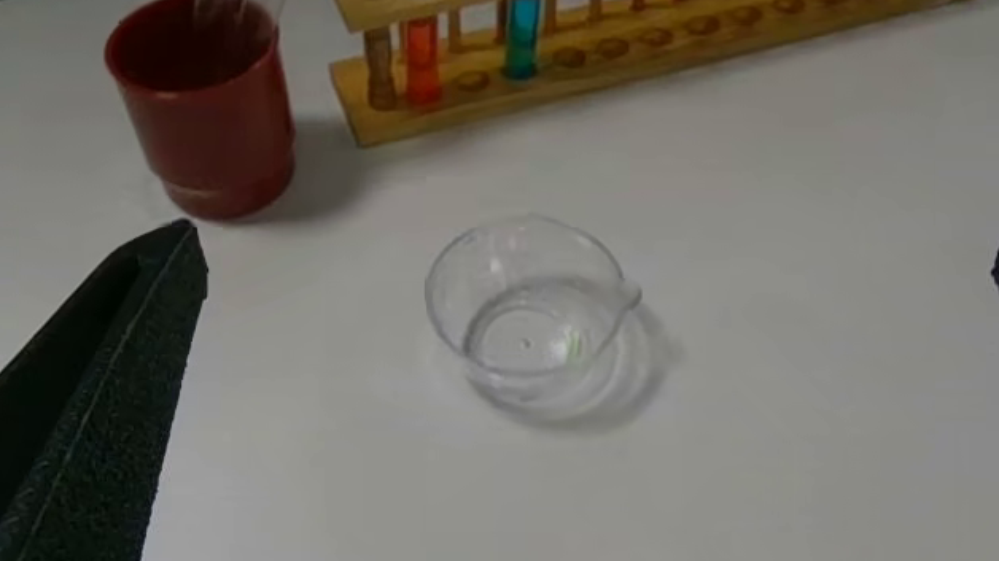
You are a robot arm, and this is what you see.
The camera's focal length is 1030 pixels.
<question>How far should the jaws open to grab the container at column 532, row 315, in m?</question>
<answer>I'd estimate 0.091 m.</answer>
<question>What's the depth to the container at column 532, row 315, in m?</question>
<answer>That's 0.484 m.</answer>
